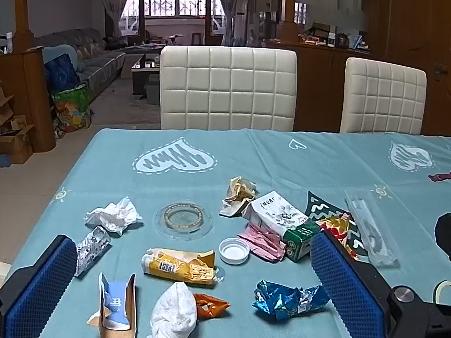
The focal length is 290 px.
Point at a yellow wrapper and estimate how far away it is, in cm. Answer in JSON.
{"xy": [179, 263], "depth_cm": 33.0}
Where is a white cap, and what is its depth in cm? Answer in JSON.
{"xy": [234, 250], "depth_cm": 37.7}
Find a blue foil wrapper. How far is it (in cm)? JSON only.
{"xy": [289, 300], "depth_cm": 26.9}
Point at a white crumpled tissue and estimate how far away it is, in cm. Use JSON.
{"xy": [172, 319], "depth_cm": 25.2}
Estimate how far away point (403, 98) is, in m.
0.86
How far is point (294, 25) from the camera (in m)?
1.97
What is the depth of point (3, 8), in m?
2.10
